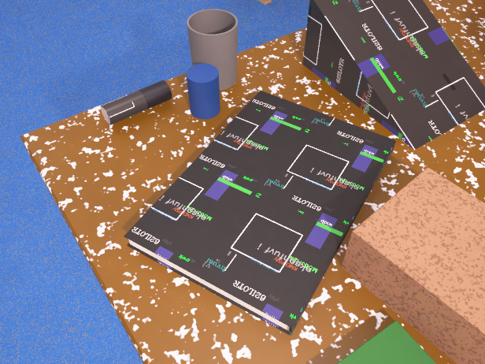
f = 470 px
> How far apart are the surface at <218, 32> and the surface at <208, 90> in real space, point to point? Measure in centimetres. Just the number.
9.3
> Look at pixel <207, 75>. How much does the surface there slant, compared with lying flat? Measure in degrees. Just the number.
0
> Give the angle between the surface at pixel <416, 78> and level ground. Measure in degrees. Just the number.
26
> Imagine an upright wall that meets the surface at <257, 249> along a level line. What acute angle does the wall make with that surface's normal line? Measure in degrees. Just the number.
0
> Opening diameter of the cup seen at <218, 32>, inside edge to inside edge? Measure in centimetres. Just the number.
4.7
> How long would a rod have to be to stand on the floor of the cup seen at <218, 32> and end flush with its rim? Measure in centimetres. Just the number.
6.6
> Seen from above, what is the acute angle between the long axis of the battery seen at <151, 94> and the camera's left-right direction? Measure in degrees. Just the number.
37
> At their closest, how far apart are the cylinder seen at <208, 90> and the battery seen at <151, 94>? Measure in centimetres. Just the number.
2.0
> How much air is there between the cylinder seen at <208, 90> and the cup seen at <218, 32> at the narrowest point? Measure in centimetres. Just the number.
1.4
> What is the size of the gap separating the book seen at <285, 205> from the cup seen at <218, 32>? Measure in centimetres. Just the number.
3.9
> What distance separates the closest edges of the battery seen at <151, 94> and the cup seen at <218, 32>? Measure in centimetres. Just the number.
3.5
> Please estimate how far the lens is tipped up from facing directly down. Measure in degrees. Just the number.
42
